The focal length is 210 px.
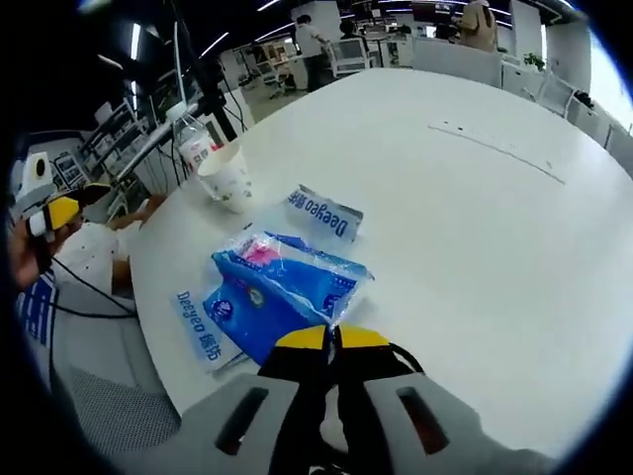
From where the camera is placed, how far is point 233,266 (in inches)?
6.60

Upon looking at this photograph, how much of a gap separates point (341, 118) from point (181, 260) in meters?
0.413

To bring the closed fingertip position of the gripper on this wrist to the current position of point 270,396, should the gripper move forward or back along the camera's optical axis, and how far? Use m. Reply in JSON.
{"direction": "back", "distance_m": 0.078}

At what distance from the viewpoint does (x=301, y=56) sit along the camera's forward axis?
2798mm

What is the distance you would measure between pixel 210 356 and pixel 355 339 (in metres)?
0.156

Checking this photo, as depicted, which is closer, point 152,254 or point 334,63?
point 152,254

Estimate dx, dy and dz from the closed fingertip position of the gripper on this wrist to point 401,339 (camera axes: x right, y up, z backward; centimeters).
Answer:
(4.9, -3.0, -1.6)

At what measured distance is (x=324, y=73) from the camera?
2.785 meters

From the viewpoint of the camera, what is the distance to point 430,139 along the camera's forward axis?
0.295 metres

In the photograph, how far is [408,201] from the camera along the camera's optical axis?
8.92 inches

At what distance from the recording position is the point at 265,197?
0.293m

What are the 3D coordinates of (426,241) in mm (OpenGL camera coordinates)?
(100, -9, -190)

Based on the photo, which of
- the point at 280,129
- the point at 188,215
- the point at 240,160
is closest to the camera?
the point at 240,160

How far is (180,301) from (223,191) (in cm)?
14.7

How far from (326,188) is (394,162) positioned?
10.4 cm

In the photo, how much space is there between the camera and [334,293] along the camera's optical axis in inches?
5.33

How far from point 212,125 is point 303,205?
1.799 meters

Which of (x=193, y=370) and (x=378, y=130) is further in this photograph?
(x=378, y=130)

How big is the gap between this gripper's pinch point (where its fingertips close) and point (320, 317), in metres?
0.014

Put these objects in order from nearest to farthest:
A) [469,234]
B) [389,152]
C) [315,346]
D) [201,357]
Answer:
[315,346]
[201,357]
[469,234]
[389,152]

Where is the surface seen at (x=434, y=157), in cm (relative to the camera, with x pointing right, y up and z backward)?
(16.0, 10.9, -26.4)

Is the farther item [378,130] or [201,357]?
[378,130]

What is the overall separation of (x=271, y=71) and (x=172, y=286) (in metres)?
4.845

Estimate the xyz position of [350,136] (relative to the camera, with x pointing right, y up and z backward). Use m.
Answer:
(0.045, 0.173, -0.347)

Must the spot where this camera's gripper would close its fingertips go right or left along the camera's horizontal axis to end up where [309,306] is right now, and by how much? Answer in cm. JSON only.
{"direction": "left", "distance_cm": 2.2}

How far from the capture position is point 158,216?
375mm

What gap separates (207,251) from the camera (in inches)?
10.09
